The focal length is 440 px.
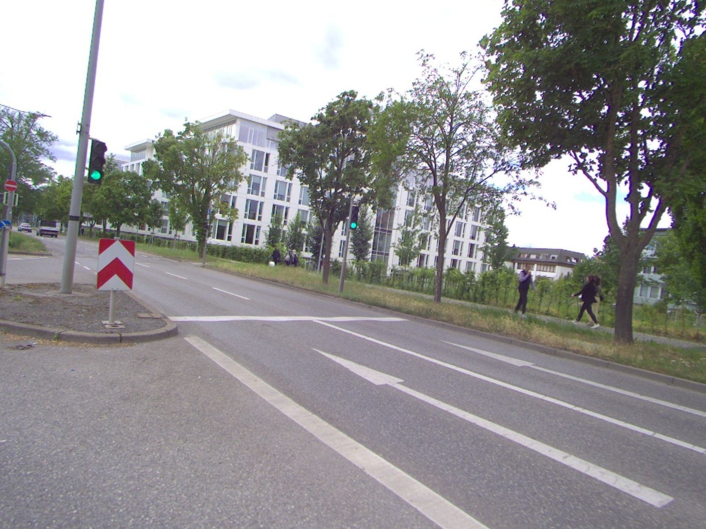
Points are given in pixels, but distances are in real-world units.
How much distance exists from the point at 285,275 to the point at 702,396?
19573mm

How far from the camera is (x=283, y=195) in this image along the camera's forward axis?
67.1m

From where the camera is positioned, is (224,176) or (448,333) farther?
(224,176)

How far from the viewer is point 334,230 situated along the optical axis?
2086 cm

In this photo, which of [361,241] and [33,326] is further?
[361,241]

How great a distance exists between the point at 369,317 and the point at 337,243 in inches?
2357

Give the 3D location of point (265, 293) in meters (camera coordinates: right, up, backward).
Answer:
(-3.19, -1.03, -15.96)

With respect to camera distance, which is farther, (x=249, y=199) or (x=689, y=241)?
(x=249, y=199)

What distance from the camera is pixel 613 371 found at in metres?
7.76

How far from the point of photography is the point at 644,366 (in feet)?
25.5

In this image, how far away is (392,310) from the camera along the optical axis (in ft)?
42.4

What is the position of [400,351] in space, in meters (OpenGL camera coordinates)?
(0.83, -1.48, -7.61)

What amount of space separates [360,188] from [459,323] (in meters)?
11.3

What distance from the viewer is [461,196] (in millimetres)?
12652

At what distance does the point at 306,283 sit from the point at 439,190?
32.0 feet

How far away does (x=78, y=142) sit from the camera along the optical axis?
8.92m

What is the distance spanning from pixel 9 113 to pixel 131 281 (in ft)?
147

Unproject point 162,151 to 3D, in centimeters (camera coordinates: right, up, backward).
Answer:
(-1459, 832, -3377)

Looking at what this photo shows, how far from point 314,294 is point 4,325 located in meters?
11.0

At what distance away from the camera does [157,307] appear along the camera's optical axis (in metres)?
10.0

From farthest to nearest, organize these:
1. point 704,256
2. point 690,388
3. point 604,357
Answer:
point 704,256 → point 604,357 → point 690,388

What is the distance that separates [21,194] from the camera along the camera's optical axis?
2959 centimetres

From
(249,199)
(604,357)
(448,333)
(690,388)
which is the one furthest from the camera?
(249,199)
